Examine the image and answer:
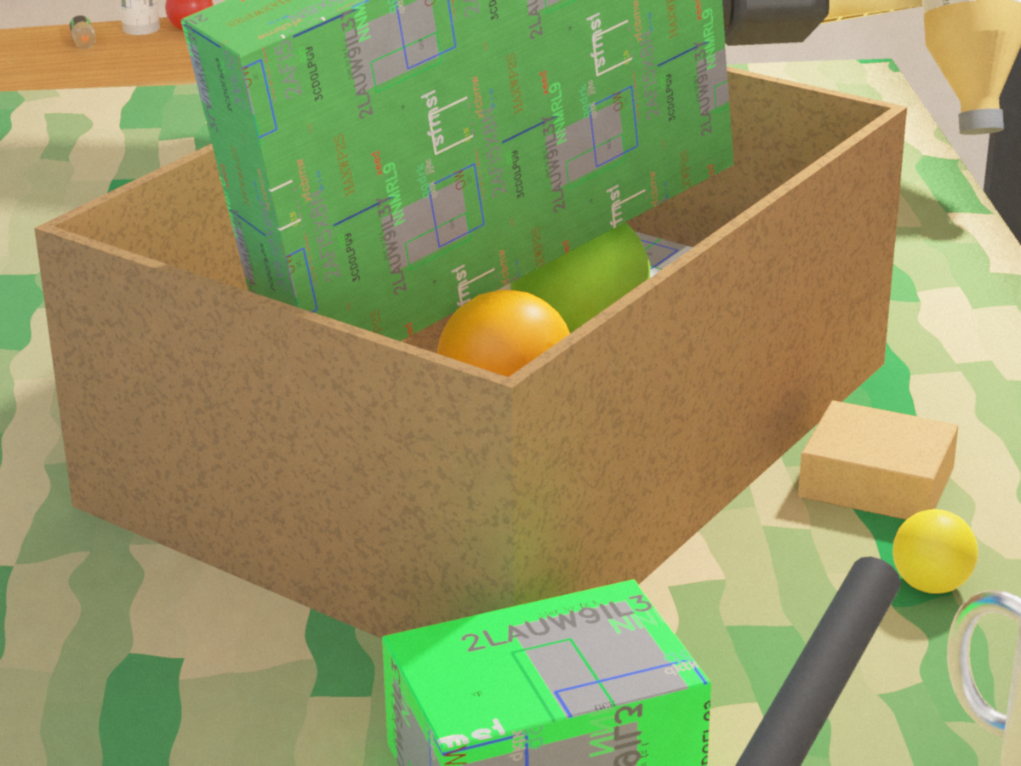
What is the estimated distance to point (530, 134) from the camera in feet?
3.431

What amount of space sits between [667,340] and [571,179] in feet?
0.387

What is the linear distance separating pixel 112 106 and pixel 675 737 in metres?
0.938

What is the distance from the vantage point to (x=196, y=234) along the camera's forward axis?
114.6 cm

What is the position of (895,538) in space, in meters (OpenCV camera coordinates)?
(0.198, 0.080, 1.049)

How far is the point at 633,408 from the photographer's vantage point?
100.1 cm

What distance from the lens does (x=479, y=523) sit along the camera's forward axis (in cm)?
94.6

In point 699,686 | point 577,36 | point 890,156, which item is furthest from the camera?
point 890,156

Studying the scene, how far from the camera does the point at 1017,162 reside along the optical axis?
1735 millimetres

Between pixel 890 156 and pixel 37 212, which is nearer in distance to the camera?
pixel 890 156

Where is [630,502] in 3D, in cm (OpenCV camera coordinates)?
(6.0, 6.0, 102.6)

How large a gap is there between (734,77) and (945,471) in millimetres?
277

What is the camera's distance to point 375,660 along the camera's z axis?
39.67 inches

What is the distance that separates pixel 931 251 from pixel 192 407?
1.944 ft

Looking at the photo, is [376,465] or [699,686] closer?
[699,686]

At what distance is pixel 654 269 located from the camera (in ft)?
4.026

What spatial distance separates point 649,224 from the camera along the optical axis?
4.329 feet
